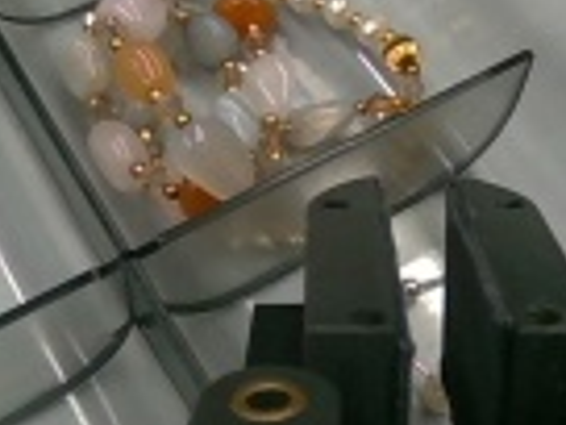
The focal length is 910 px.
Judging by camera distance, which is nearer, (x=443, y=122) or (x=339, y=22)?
(x=443, y=122)

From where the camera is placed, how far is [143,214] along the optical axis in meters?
0.12

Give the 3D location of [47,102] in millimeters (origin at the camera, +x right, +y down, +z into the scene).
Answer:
(-35, -17, 140)

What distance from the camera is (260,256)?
0.12 meters

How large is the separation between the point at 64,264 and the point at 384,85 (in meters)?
0.05

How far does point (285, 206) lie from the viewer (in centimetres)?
11.1

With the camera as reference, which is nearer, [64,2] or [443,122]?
[443,122]

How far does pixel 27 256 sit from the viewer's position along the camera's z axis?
0.424 ft

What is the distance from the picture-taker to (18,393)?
114 mm

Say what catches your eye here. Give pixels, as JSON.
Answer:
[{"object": "bead bracelet", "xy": [239, 97]}]

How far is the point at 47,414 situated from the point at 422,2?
0.289 feet

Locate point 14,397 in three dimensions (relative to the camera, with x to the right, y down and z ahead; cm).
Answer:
(-3.3, 2.3, 11.5)

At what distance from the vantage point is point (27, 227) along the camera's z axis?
0.430ft

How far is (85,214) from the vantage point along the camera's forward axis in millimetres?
128

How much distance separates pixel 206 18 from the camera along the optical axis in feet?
0.46

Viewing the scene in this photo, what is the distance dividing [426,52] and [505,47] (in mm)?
14
